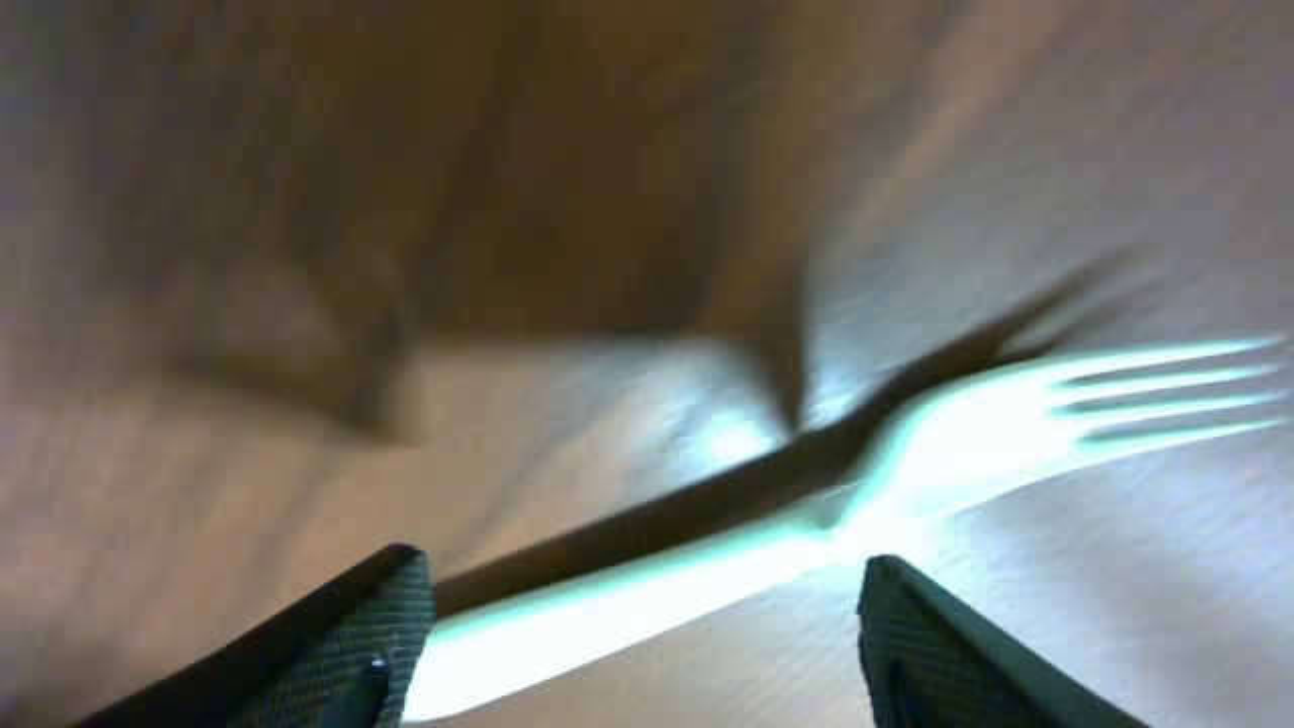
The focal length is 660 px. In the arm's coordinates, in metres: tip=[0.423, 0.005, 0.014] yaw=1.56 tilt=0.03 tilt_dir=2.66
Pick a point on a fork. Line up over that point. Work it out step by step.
Fork: pixel (1013, 425)
Spot straight below the gripper: (639, 497)
Offset right in the image ≈ 0.064 m
Offset up in the image ≈ 0.016 m
Image right, in the arm's axes = (cos(yaw), sin(yaw)) = (cos(1.56), sin(1.56)) = (0.011, 1.000)
Image up, in the arm's axes = (-sin(yaw), cos(yaw)) = (-1.000, 0.011)
Move = offset right · image right + offset up · image up = 0.064 · (0.011, 1.000) + 0.016 · (-1.000, 0.011) = (-0.015, 0.064) m
Target = tip + move = (0.423, 0.005) + (-0.015, 0.064) = (0.408, 0.069) m
Length of the move = √((-0.015)² + 0.064²) = 0.066 m
Already lined up (within 0.02 m)? 0.066 ≥ 0.02, so no
